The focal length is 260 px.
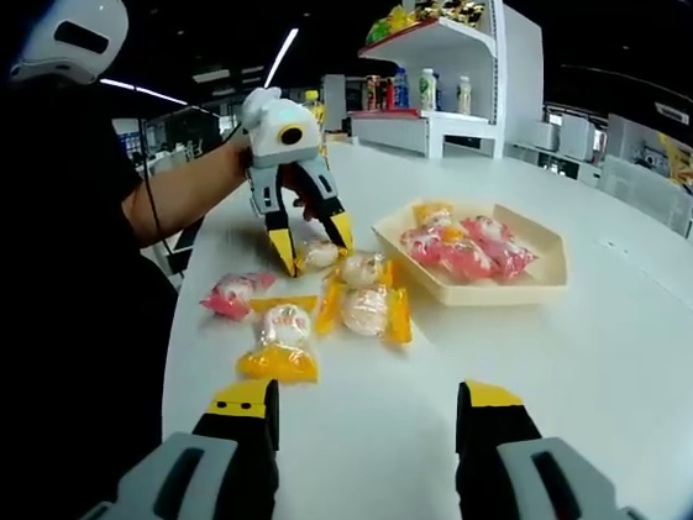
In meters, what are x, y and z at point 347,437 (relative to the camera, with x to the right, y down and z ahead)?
(-0.001, 0.095, 0.116)

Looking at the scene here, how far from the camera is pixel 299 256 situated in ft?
0.812

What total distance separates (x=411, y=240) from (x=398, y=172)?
41.5 cm

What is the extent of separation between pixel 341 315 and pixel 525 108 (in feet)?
10.470

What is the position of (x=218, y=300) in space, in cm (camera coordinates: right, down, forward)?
(-10.4, 3.3, 19.1)

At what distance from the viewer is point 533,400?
0.113m

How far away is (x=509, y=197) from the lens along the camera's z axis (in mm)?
440

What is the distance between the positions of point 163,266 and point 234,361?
46.6cm

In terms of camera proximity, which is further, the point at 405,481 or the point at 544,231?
the point at 544,231

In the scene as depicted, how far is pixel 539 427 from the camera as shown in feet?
0.316

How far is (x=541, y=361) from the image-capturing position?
0.446 ft

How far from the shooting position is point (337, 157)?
2.721ft

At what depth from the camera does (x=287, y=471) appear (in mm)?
98

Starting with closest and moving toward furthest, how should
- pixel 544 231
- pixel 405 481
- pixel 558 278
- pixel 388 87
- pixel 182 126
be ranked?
1. pixel 405 481
2. pixel 558 278
3. pixel 544 231
4. pixel 388 87
5. pixel 182 126

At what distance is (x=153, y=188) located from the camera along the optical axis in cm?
28.9

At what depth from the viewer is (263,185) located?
262 millimetres

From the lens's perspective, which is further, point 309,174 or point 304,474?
point 309,174

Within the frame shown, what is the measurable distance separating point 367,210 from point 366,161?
1.412 feet

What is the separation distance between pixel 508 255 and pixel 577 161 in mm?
2287

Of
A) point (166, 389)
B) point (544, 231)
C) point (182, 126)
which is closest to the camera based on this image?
point (166, 389)

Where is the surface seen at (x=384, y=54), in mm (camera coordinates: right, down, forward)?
(168, -1024, 994)

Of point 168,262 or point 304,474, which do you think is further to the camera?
point 168,262

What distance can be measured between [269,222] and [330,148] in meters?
0.915
